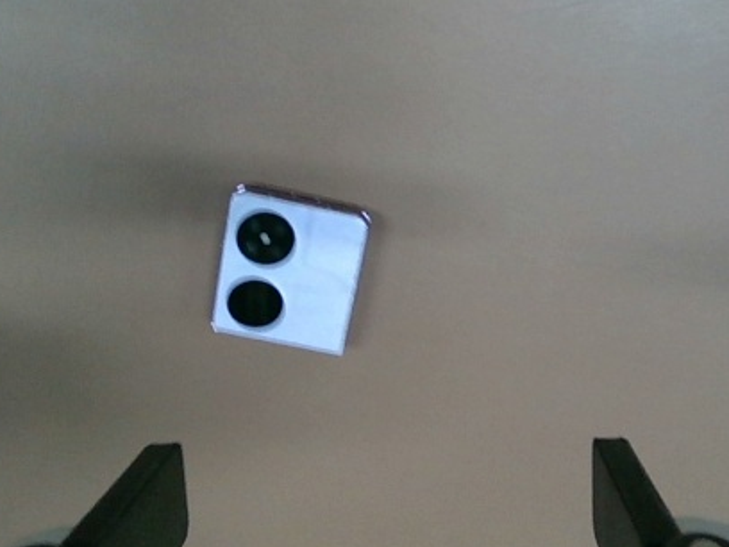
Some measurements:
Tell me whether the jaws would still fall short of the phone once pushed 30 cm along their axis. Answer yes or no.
no

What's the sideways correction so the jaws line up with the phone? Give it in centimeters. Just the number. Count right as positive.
-6.5

